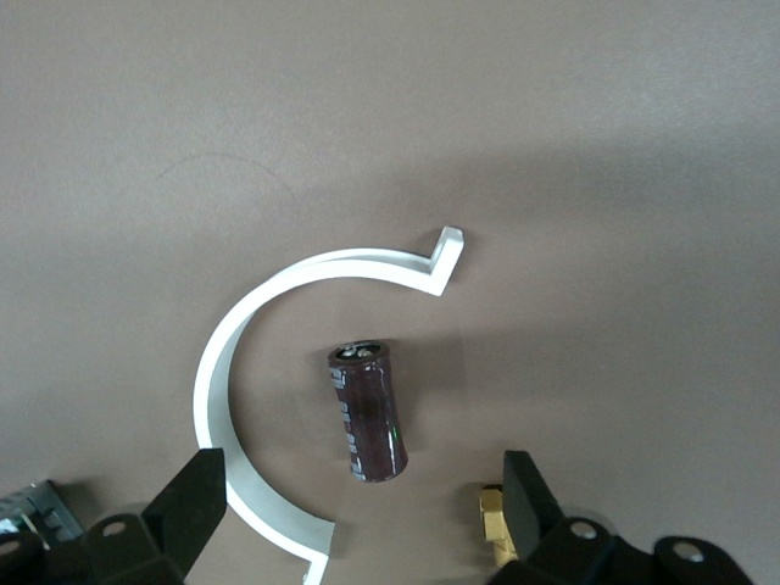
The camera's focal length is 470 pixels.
To check whether a tray fits between them, you run a ruler from the white C-shaped clamp at (226,379) toward the electrolytic capacitor at (367,413). Which way in the picture does it point, right or left?
Answer:
Right
If the white C-shaped clamp at (226,379) and the electrolytic capacitor at (367,413) swapped places, which one would move rightward in the picture, the electrolytic capacitor at (367,413) or the white C-shaped clamp at (226,379)?
Answer:
The white C-shaped clamp
